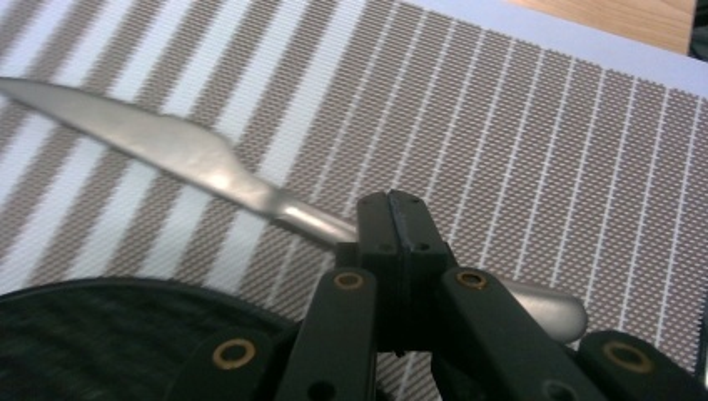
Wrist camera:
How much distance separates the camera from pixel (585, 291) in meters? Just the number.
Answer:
0.123
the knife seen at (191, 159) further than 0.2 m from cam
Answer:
Nope.
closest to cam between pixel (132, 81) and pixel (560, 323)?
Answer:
pixel (560, 323)
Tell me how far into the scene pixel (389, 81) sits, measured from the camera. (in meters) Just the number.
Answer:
0.140
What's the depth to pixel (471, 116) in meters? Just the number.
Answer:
0.137
